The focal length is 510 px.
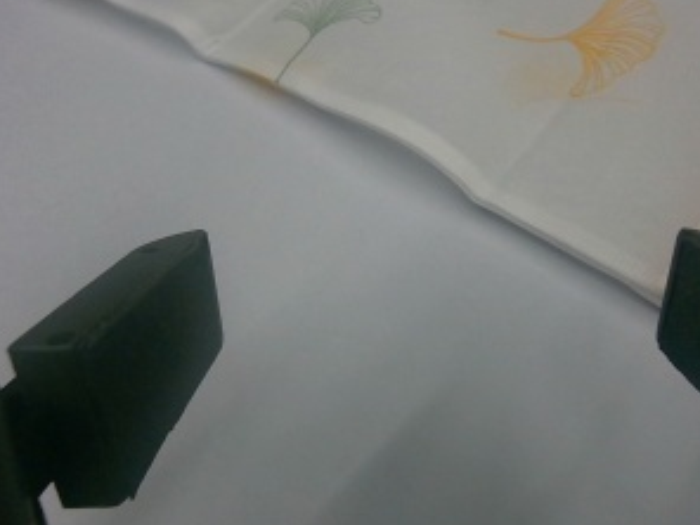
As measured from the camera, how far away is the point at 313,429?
0.432 ft

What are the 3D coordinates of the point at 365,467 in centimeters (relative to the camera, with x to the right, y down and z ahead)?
(0.4, 4.9, 12.3)

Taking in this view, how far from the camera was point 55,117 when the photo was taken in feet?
0.794

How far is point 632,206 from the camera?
0.150m

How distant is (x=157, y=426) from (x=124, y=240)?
0.121 m

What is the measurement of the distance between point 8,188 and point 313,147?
0.398ft

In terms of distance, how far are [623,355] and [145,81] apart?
0.765 feet

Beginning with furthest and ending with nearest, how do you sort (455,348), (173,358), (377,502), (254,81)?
(254,81) > (455,348) > (377,502) > (173,358)

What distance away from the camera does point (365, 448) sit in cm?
12.6

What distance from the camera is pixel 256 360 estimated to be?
147 mm

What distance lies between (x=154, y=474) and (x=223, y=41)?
7.68 inches

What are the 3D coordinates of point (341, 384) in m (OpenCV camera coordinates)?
(-0.002, 0.033, 0.138)

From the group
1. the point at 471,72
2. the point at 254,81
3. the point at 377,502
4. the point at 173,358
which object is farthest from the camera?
the point at 254,81

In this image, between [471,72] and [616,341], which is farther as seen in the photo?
[471,72]

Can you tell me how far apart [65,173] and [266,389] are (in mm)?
135

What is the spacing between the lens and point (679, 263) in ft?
0.281

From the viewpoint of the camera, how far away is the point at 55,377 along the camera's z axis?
65 mm

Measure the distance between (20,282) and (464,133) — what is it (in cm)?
15.8

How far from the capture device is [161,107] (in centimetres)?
23.4

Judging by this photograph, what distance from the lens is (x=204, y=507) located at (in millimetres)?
125

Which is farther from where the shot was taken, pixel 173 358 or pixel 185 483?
pixel 185 483

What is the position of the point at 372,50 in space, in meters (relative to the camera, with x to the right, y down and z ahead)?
(0.010, -0.089, 0.216)

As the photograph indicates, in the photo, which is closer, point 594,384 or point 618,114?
point 594,384
